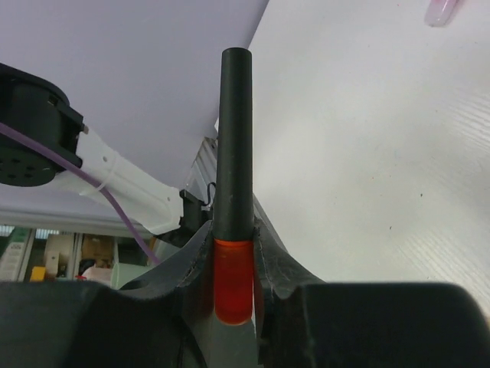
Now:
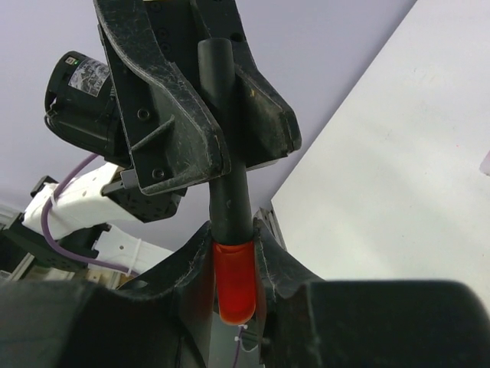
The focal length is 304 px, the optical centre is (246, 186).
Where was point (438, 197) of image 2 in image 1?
[394, 61]
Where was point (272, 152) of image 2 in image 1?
moved
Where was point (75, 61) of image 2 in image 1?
moved
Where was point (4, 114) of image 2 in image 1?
out of view
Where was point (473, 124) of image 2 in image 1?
out of view
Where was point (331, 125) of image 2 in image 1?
[269, 19]
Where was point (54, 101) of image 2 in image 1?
moved
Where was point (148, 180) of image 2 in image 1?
moved
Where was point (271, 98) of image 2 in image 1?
moved
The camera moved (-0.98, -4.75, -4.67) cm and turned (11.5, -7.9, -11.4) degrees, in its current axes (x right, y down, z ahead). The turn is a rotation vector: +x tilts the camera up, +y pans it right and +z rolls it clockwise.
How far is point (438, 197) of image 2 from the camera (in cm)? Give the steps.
In image 1: (394, 61)
Lens distortion: small
Without the rotation = (394, 61) rotated by (-11.5, 7.9, 11.4) degrees = (457, 156)
Parallax in y = 156 − 197 = -41 px
Pixels from centre = 156 − 186 = -30 px
Depth = (focal length × move down − pixels from centre × move ahead) ÷ parallax = (304 × (-4.75) − (-30) × (-4.67)) ÷ (-41) = (-1444 − 140.1) ÷ (-41) = -1584.1 ÷ (-41) = 38.6 cm
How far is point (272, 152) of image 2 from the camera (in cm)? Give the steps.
In image 1: it moved, so can't triangulate
Estimated depth ≈ 10.8 cm
